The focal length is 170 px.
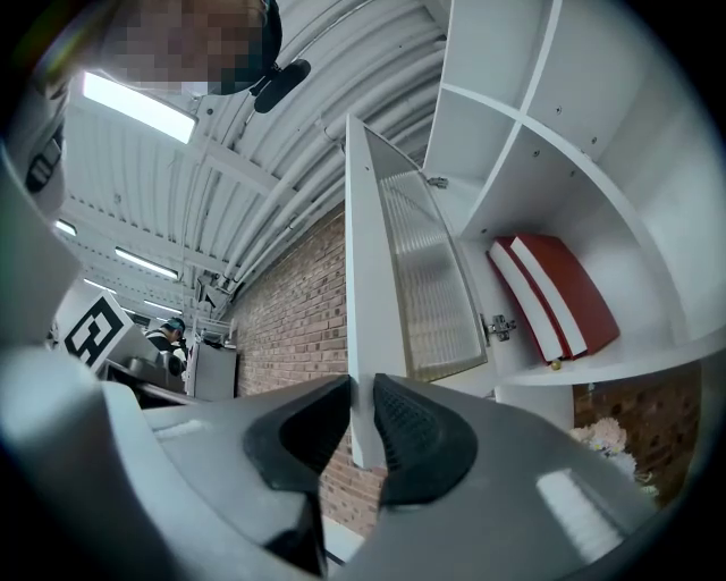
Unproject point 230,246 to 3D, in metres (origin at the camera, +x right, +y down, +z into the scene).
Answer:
(-1.974, -0.622, 2.163)

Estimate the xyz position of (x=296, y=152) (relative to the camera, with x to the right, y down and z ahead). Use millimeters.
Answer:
(-566, -1170, 1194)

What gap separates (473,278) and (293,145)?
5.399 feet

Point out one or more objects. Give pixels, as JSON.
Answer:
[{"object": "white cabinet door", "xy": [391, 260]}]

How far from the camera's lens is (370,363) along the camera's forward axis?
0.114m

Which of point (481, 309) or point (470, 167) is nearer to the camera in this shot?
point (481, 309)

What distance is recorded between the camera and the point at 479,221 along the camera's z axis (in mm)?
310

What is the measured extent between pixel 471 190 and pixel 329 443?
0.668 m

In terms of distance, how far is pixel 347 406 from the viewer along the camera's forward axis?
0.101 meters

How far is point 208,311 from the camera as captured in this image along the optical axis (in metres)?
2.621

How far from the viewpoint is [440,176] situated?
1.566 ft

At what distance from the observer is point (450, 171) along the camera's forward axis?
1.582 feet

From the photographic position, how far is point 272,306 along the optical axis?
5.160ft

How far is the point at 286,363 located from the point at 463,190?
4.621 ft

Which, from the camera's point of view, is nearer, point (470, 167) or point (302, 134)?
point (470, 167)

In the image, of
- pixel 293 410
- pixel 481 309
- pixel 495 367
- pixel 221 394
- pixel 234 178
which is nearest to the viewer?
pixel 293 410

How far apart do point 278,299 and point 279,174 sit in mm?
1196

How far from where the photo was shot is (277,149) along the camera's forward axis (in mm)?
1133
